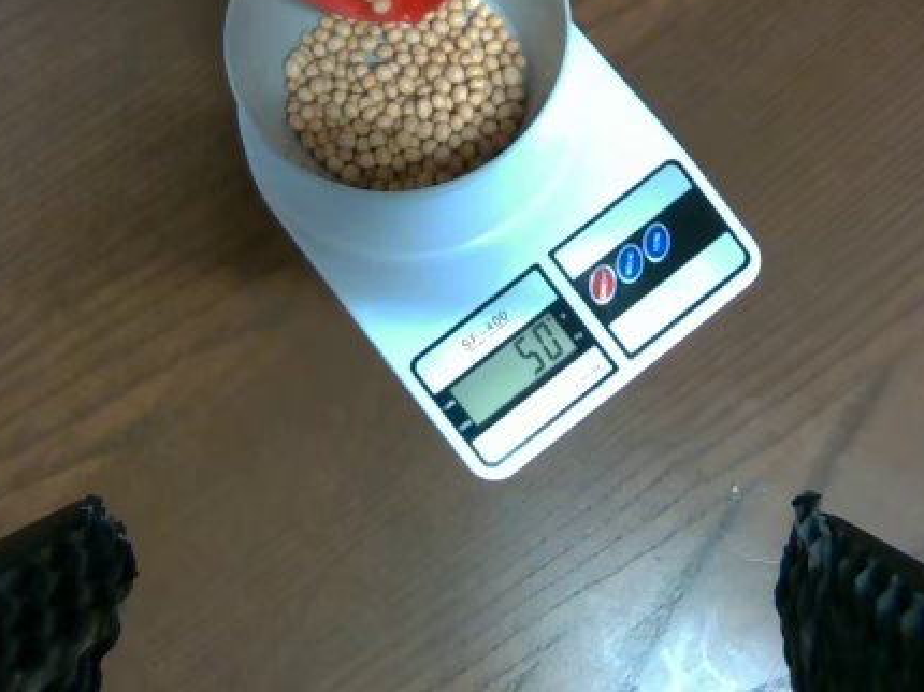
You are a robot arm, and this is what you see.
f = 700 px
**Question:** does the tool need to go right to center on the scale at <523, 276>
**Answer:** yes

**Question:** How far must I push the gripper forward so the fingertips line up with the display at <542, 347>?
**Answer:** about 17.9 cm

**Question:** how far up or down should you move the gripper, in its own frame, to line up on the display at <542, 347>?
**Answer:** 6.9 cm down

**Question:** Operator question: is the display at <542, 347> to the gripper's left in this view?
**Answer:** no

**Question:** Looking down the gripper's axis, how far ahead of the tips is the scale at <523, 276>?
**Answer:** about 19.2 cm

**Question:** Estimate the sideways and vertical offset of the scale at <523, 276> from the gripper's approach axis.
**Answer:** 2.7 cm right and 4.3 cm down

